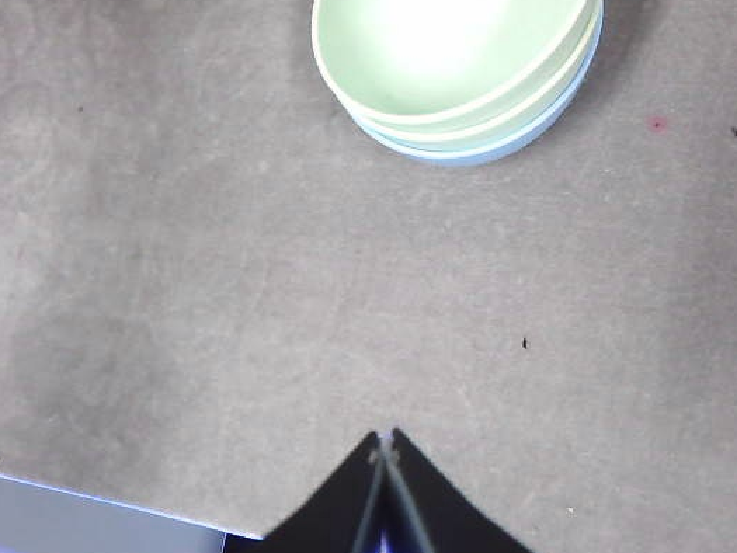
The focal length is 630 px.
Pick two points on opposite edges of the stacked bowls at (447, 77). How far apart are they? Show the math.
True span ≈ 12.1 cm
Endpoints: (323, 77), (584, 77)
Apparent span = 584 - 323 = 261 px
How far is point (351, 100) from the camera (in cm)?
29.7
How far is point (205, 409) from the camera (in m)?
0.385
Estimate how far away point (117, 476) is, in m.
0.395
